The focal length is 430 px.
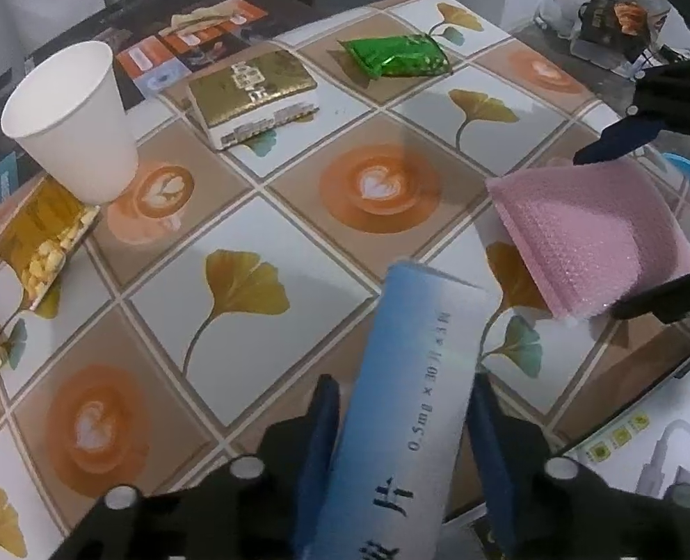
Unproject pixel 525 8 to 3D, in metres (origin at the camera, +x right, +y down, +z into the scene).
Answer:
(0.576, -0.923, 1.132)

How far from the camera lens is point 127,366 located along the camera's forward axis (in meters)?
0.186

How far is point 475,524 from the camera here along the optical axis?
123mm

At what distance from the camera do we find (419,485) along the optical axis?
0.302 feet

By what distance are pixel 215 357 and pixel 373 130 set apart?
0.537 ft

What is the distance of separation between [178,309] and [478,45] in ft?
1.009

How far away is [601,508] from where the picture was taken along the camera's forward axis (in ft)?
0.188

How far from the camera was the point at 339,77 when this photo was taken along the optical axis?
28.5 centimetres

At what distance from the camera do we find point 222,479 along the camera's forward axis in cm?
7.4

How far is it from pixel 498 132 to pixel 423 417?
8.49 inches

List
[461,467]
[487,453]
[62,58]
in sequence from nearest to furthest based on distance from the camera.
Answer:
1. [487,453]
2. [461,467]
3. [62,58]

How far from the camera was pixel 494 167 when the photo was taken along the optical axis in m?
0.237

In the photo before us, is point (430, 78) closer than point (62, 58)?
No

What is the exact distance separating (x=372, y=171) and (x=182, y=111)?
0.149 meters

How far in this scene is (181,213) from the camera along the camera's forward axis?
229 mm

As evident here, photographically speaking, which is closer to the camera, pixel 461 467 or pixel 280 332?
pixel 461 467

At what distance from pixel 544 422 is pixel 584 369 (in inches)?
1.36

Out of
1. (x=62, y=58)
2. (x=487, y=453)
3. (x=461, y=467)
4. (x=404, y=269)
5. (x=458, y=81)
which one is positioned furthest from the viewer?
(x=458, y=81)

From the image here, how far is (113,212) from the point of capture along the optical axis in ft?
0.766

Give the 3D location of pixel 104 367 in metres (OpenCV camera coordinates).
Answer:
(-0.121, 0.043, 0.186)

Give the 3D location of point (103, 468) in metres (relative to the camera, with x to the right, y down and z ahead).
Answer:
(-0.114, 0.085, 0.162)

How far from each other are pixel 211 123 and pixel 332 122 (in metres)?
0.077

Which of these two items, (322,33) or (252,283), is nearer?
(252,283)
